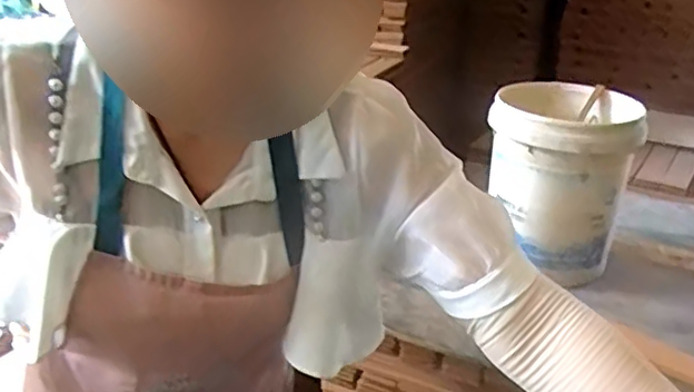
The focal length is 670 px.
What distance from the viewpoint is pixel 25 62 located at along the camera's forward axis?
544 millimetres

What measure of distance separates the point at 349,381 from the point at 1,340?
1521 millimetres

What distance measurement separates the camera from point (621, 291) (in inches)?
56.37

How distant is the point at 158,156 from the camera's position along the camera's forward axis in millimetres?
560

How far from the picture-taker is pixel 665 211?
6.339 ft

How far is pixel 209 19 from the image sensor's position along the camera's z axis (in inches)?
32.75

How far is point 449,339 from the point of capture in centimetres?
126.3

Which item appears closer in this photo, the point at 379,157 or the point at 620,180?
the point at 379,157

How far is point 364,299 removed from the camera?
0.642 meters

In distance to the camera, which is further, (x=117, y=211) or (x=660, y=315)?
(x=660, y=315)

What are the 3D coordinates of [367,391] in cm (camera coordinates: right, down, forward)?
(4.2, 39.8, 137.5)

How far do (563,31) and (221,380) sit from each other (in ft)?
7.861

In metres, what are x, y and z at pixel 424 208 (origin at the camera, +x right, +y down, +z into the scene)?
(0.067, 0.011, 0.582)

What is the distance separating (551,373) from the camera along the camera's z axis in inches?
21.85

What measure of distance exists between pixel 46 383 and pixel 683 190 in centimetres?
188.3

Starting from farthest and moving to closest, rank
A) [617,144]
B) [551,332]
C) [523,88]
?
[523,88], [617,144], [551,332]

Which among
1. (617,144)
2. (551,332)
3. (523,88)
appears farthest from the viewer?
(523,88)

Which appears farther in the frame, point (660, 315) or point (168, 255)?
point (660, 315)

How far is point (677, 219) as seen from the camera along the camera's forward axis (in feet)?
6.280

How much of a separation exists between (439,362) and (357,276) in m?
0.708

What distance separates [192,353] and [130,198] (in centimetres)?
15.6

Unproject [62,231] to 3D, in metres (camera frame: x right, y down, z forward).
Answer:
(-0.240, 0.030, 0.571)

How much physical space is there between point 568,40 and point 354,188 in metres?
2.337
